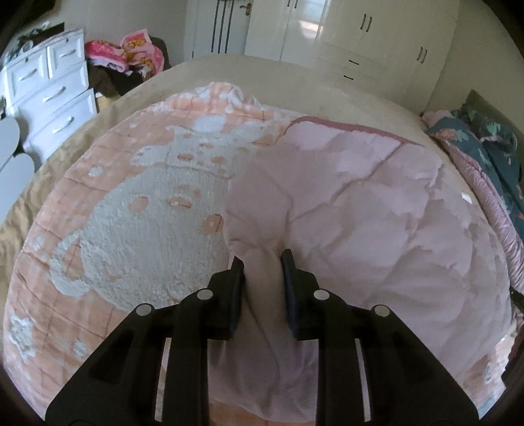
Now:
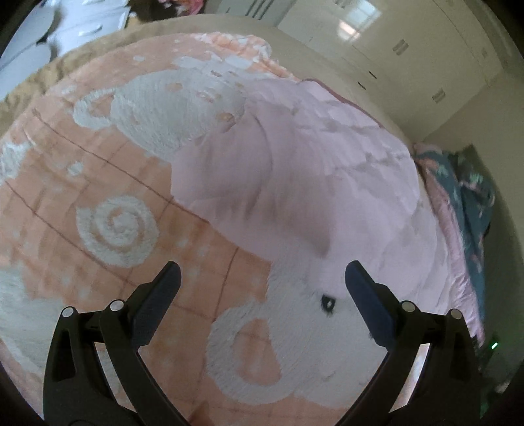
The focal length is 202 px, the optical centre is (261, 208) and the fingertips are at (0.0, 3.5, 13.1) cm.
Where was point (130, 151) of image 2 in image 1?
[120, 321]
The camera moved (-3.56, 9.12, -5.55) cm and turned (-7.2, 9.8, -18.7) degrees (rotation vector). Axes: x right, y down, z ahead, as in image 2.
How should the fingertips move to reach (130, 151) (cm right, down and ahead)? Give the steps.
Match in image 1: (120, 321)
Lens distortion: too large to triangulate
Depth by eye ≈ 16.0 cm
Right of the camera ≈ -12.7 cm
Down from the camera ≈ -5.6 cm
From the fingertips = (right, down, depth) - fingertips = (-12.7, -5.6, 16.0) - (0.0, 3.5, 13.1) = (-12.7, -9.1, 2.9) cm
Between the fingers? no
